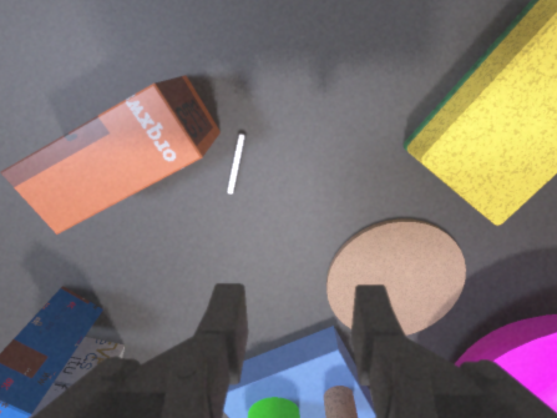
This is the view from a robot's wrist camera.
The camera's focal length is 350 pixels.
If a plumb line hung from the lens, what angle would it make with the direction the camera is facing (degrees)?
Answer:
25
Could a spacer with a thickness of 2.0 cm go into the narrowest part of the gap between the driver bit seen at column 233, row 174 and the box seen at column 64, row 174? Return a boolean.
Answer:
False
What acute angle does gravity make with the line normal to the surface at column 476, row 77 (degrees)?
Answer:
89
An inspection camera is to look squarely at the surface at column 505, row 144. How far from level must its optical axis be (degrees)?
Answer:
90
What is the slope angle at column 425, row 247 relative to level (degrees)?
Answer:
0
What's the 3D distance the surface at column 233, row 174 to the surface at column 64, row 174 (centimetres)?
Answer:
8.0
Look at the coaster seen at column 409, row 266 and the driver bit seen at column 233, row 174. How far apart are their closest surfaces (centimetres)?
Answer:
7.7
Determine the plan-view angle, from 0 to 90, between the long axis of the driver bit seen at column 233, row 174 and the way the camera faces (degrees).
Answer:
13
